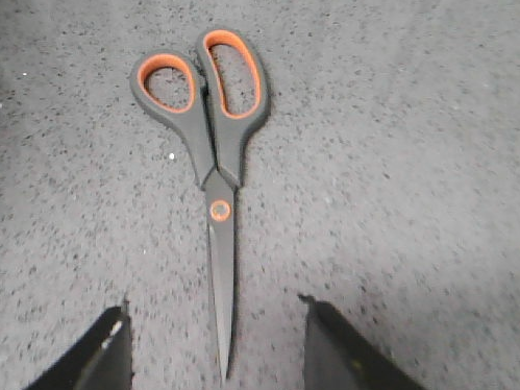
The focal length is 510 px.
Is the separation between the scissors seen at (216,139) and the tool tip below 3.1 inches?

no

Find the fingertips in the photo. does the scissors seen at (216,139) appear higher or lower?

higher

